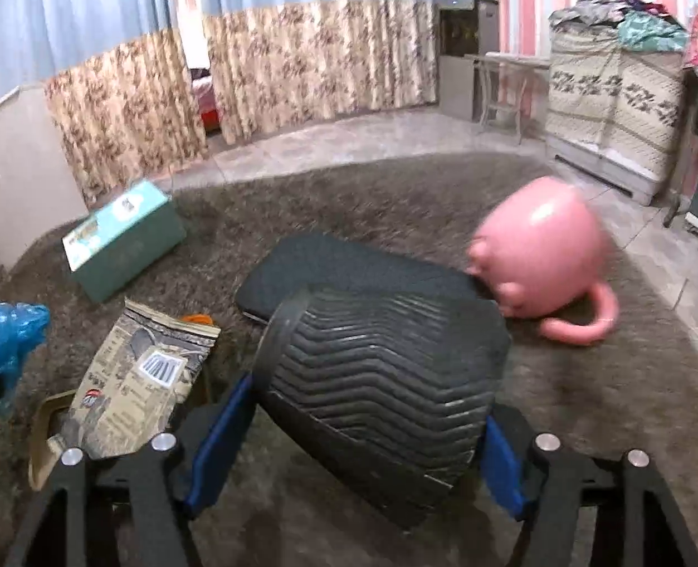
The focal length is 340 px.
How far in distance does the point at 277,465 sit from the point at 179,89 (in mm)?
2231

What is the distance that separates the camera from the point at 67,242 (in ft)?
0.789

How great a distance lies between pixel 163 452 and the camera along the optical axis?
6.6 cm

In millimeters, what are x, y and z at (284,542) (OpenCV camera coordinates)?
(-28, 112, 115)

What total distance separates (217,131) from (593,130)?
2408 mm

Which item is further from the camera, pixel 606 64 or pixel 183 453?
pixel 606 64

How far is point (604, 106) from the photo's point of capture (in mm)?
1201

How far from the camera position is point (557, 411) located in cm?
14.4

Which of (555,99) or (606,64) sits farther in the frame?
(555,99)

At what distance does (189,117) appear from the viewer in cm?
181.7

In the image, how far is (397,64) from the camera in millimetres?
2262

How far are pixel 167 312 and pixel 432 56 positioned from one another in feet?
9.479

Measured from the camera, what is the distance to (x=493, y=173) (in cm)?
31.6

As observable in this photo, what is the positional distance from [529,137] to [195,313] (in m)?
2.421

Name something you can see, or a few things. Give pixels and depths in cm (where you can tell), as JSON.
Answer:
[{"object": "dark flat case", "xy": [353, 265], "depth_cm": 22.8}, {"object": "grey shag carpet", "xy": [604, 418], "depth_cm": 13.3}, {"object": "black ribbed cup", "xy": [381, 390], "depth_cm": 9.2}, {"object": "printed snack pouch", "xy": [141, 379], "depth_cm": 15.7}, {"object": "tan tray", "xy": [44, 438]}, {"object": "pink mug", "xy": [542, 251], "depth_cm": 16.4}]

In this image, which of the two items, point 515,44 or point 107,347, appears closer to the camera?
point 107,347

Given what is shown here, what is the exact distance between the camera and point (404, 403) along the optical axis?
9.0 centimetres

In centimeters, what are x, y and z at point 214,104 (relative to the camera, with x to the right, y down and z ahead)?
(-94.5, -124.8, 204.1)
